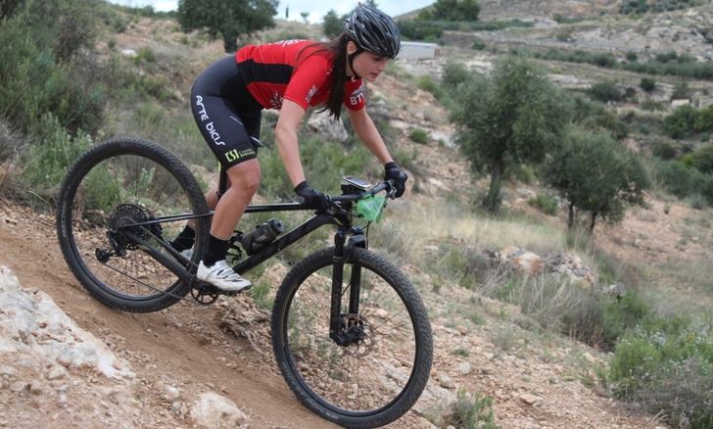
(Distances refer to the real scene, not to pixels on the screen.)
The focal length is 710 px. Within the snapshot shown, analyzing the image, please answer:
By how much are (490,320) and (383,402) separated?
138 inches

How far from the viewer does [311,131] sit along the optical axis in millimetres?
19219

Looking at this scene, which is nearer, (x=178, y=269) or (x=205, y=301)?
(x=178, y=269)

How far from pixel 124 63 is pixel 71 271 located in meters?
13.7

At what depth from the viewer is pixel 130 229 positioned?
428 centimetres

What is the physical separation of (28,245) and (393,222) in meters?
6.79

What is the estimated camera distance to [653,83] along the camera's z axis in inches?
2255

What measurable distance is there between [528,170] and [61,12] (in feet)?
65.0

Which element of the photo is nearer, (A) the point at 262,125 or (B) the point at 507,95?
(A) the point at 262,125

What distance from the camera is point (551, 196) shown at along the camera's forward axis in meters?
24.7

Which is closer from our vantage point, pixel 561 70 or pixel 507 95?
pixel 507 95

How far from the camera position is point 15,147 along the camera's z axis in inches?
220

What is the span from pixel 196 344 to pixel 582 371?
12.5 ft

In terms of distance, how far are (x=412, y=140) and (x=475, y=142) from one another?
108 inches

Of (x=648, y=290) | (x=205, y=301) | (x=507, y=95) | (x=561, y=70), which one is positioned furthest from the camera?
(x=561, y=70)

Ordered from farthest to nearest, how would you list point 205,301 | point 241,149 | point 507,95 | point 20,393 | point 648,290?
point 507,95, point 648,290, point 205,301, point 241,149, point 20,393

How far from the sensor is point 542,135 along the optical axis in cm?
2211

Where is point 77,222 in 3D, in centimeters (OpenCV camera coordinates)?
(-198, 6, 505)

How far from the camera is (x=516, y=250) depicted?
1227 centimetres

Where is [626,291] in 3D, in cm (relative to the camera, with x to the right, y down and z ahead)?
(398, 114, 1049)

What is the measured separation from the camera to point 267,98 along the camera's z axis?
399 cm

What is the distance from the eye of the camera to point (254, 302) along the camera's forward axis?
5023 millimetres

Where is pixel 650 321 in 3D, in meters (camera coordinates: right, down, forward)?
(3.66, 1.33, 8.83)
